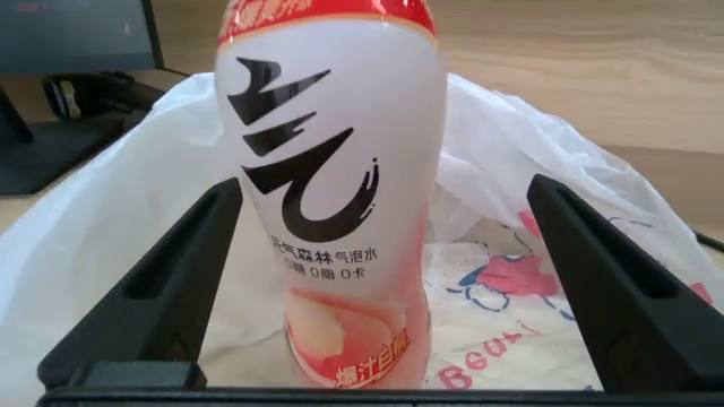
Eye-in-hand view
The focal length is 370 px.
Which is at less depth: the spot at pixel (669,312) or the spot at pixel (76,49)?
the spot at pixel (669,312)

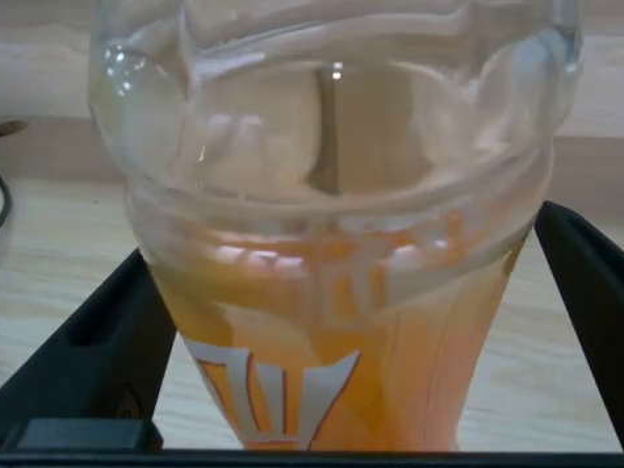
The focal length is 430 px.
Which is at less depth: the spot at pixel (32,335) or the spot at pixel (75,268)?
the spot at pixel (32,335)

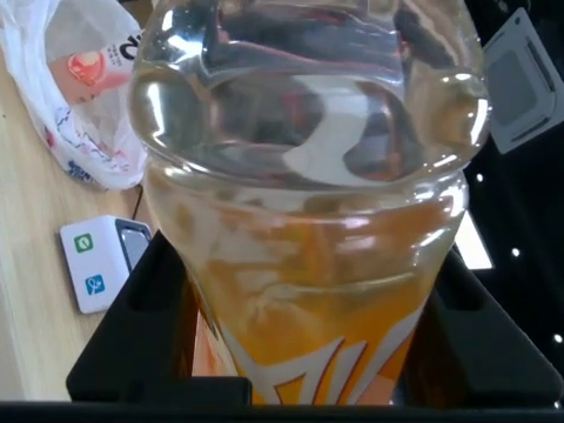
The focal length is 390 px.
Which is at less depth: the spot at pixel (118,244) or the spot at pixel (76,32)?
the spot at pixel (118,244)

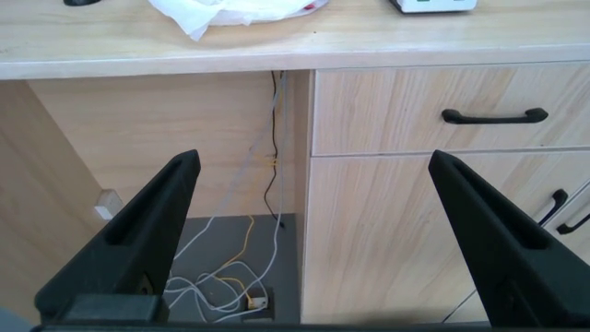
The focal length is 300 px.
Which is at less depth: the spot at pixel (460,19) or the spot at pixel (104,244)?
the spot at pixel (104,244)

